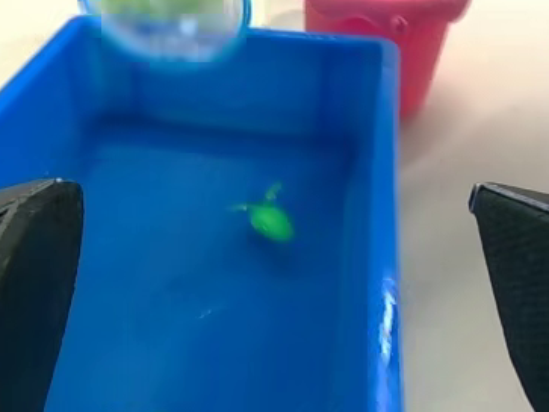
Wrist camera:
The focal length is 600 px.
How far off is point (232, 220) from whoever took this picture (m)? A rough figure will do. Approximately 0.30 metres
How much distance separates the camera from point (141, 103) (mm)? Approximately 348 millimetres
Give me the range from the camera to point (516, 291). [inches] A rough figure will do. Approximately 3 inches
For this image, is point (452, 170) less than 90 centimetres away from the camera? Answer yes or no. Yes
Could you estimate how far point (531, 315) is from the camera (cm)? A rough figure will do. Approximately 8 centimetres
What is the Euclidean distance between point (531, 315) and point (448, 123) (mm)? Approximately 347 millimetres
